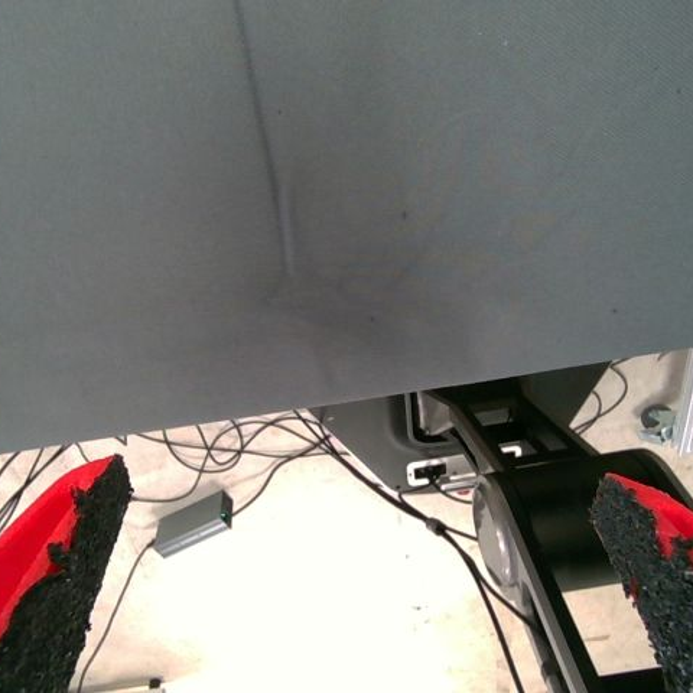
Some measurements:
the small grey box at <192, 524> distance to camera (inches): 55.7
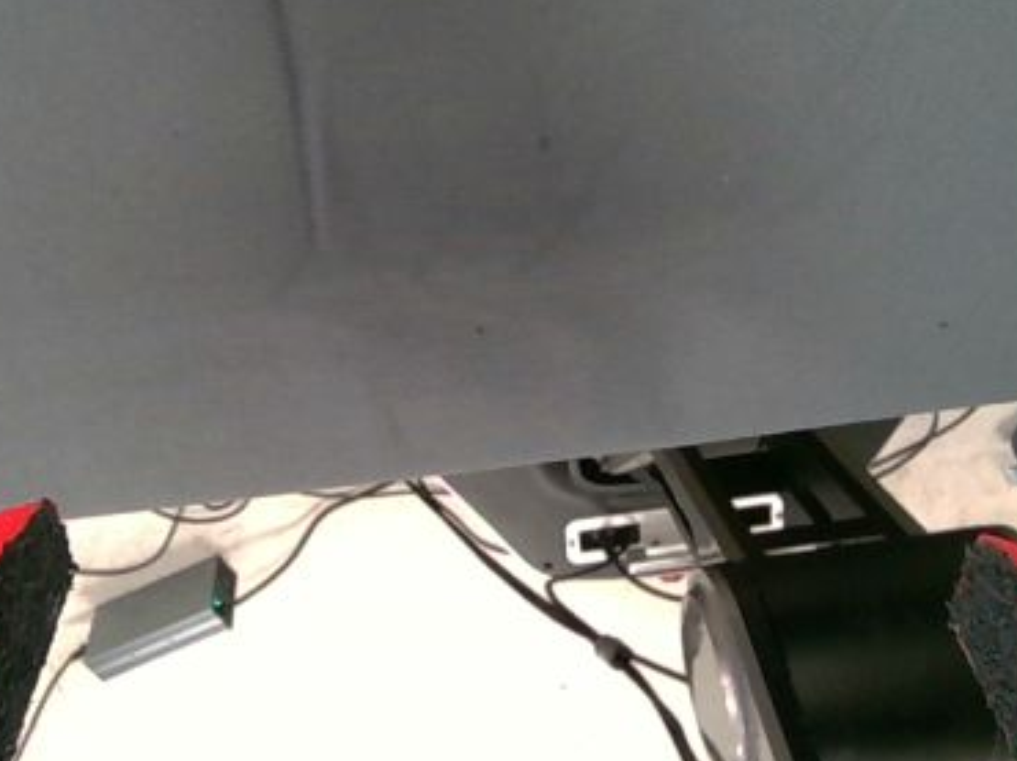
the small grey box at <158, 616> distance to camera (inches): 55.9
